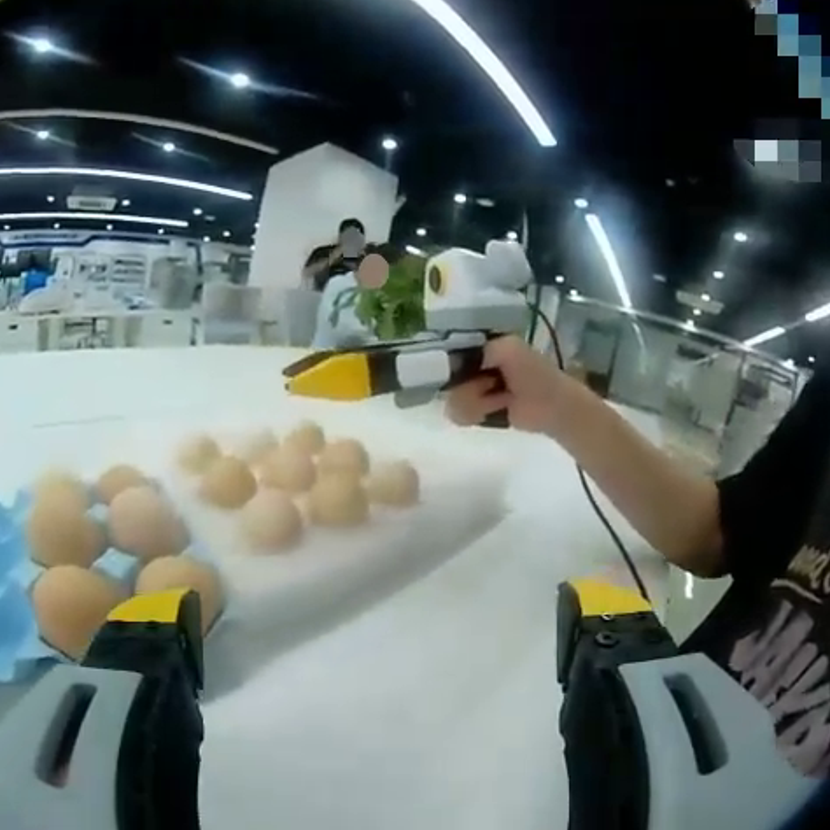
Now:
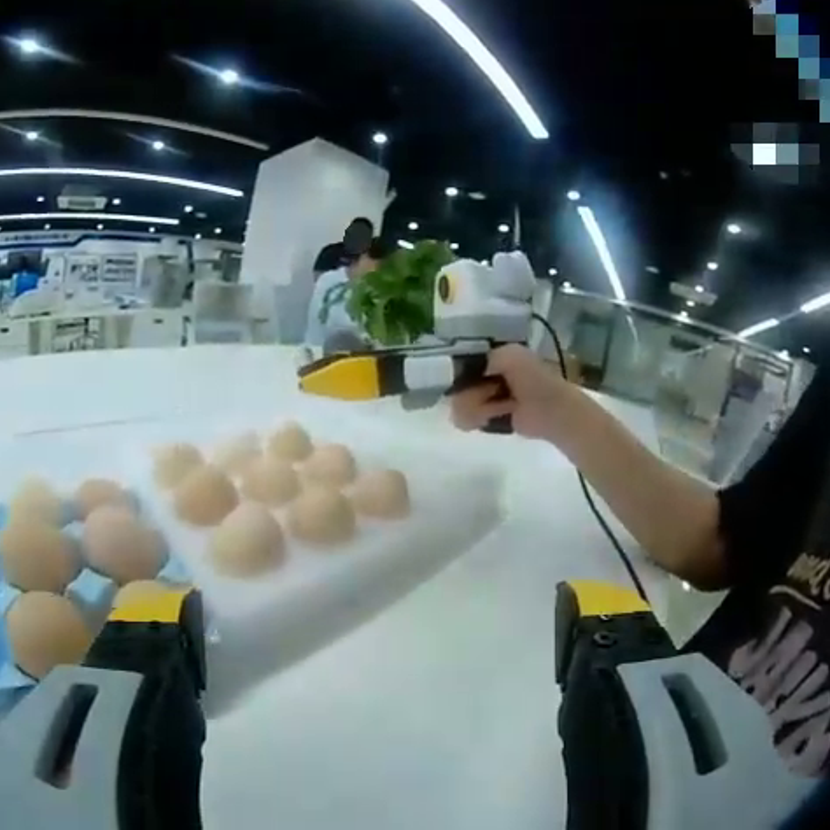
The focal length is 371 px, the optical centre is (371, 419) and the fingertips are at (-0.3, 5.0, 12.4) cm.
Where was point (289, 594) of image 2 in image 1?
[305, 576]
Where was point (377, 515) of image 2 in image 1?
[389, 504]
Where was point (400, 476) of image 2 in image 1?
[412, 470]
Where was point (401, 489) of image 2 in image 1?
[413, 481]
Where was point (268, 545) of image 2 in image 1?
[287, 529]
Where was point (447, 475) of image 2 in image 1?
[455, 471]
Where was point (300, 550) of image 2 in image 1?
[317, 534]
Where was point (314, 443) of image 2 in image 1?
[327, 439]
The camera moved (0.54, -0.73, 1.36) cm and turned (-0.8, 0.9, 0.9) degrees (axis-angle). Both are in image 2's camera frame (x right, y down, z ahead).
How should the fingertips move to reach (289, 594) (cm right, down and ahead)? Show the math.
In image 1: (305, 576)
Lens distortion: too large to triangulate
Depth by eye ≈ 15.9 cm
Right of the camera ≈ -3.9 cm
Down from the camera ≈ 8.3 cm
From the fingertips = (right, down, depth) - fingertips = (-3.9, 8.3, 15.9) - (-0.3, 5.0, 12.4) = (-3.6, 3.3, 3.5) cm
Between the fingers? no
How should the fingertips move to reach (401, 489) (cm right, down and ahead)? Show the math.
In image 1: (413, 481)
Lens distortion: small
Corrected for the turn = (413, 481) rotated by (0.8, -0.9, -0.9) degrees = (408, 475)
Shift in y = 475 - 489 = -14 px
Pixels from centre = 475 - 419 = 56 px
Depth = (focal length · move down - pixels from centre · move ahead) / shift = (371 · (-0.73) - 56 · 1.36) / (-14) = (-270.83 - 76.16) / (-14) = -346.99 / (-14) = 24.8 cm
Right of the camera = (x - centre x) · depth / focal length = (401 - 371) · 24.8 / 371 = 2.0 cm
Down from the camera = (y - centre y) · depth / focal length = (489 - 419) · 24.8 / 371 = 4.7 cm
From the fingertips = (right, down, depth) - fingertips = (2.0, 4.7, 24.8) - (-0.3, 5.0, 12.4) = (2.3, -0.3, 12.4) cm
Between the fingers? no
